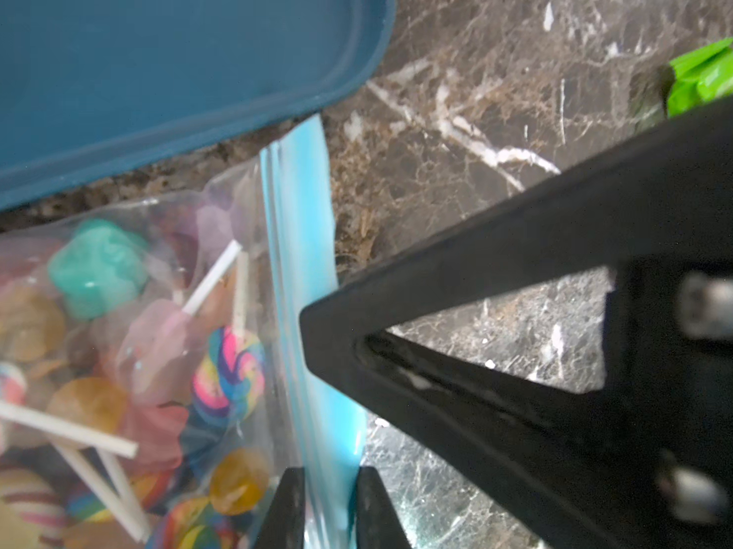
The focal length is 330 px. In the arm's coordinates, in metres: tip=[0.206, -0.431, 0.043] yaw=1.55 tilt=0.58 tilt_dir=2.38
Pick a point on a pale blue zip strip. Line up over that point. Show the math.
Pale blue zip strip: pixel (338, 437)
Where the gripper would land: (328, 486)
Offset right in the image ≈ 0.002 m
Offset up in the image ≈ 0.015 m
Image right, in the arm's axes = (cos(yaw), sin(yaw)) = (cos(1.55), sin(1.55)) = (0.021, 1.000)
Image up, in the arm's axes = (-sin(yaw), cos(yaw)) = (-1.000, 0.021)
Move = offset right · image right + offset up · image up = 0.002 · (0.021, 1.000) + 0.015 · (-1.000, 0.021) = (-0.015, 0.002) m
New position = tip + move = (0.206, -0.431) + (-0.015, 0.002) = (0.191, -0.429) m
Distance to move = √((-0.015)² + 0.002²) = 0.015 m
Lined up before moving (within 0.02 m)? 0.015 < 0.02, so yes
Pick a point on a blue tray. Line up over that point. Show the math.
Blue tray: pixel (16, 100)
Where the gripper would land: (328, 486)
Offset right in the image ≈ -0.071 m
Offset up in the image ≈ 0.095 m
Image right, in the arm's axes = (cos(yaw), sin(yaw)) = (cos(1.55), sin(1.55)) = (0.021, 1.000)
Image up, in the arm's axes = (-sin(yaw), cos(yaw)) = (-1.000, 0.021)
Move = offset right · image right + offset up · image up = -0.071 · (0.021, 1.000) + 0.095 · (-1.000, 0.021) = (-0.096, -0.069) m
New position = tip + move = (0.206, -0.431) + (-0.096, -0.069) = (0.110, -0.500) m
Distance to move = √((-0.096)² + (-0.069)²) = 0.118 m
Lined up before moving (within 0.02 m)? 0.118 ≥ 0.02, so no
